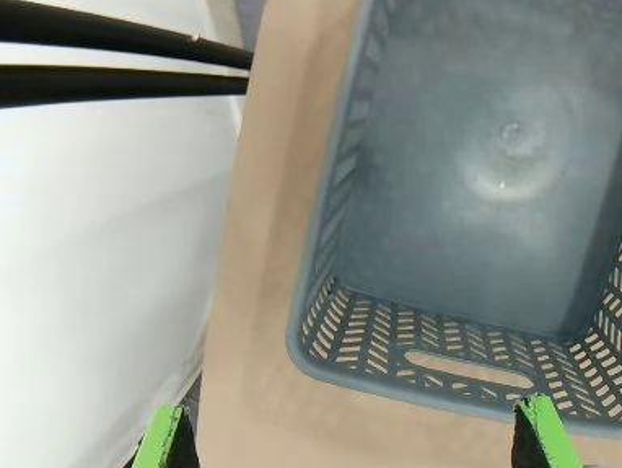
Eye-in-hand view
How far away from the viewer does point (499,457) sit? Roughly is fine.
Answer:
Roughly 18 inches.
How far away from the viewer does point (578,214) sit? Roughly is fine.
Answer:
Roughly 16 inches.
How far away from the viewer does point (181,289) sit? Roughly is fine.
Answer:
Roughly 39 inches.
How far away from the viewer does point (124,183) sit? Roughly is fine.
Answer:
Roughly 32 inches.
